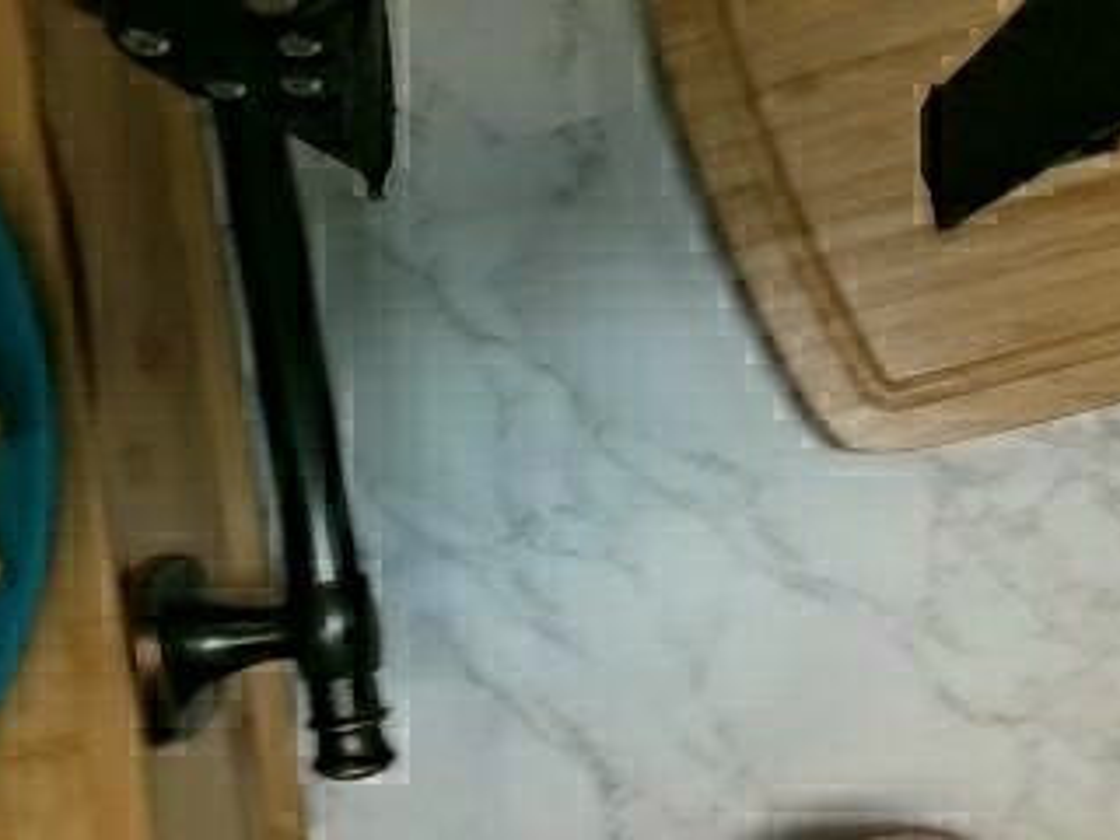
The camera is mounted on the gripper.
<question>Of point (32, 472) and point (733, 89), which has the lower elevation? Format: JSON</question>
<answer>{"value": "point (733, 89)"}</answer>
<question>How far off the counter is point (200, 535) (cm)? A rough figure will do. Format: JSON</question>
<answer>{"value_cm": 5}</answer>
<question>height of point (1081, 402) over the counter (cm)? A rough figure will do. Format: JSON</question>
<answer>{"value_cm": 2}</answer>
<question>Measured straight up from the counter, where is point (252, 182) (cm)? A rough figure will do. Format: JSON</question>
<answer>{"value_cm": 9}</answer>
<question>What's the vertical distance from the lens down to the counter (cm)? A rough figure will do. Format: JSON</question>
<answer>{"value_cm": 39}</answer>
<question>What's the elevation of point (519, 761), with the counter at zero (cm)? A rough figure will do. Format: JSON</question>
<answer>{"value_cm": 0}</answer>
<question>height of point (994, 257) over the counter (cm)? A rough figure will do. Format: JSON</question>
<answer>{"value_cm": 2}</answer>
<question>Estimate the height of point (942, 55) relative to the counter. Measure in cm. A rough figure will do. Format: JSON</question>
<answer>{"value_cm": 2}</answer>
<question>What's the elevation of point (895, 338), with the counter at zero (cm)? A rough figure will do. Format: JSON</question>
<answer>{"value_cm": 2}</answer>
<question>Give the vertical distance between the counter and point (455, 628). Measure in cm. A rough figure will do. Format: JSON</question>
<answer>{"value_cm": 0}</answer>
